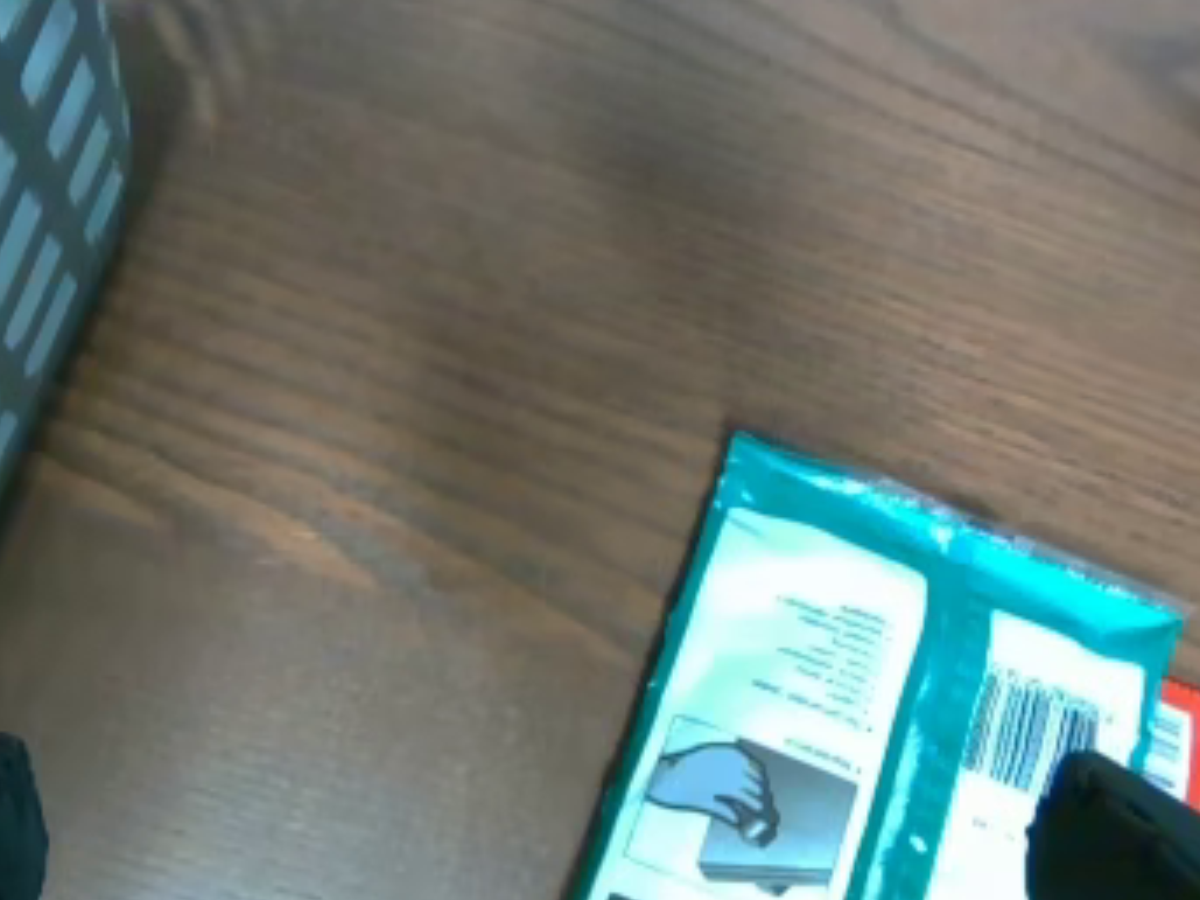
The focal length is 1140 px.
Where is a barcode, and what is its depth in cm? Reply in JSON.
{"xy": [1030, 719], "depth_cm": 30.6}
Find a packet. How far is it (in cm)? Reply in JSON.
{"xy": [907, 653], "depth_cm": 30.8}
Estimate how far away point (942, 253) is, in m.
0.363
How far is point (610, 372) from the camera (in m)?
0.337
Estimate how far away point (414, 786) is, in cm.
29.8
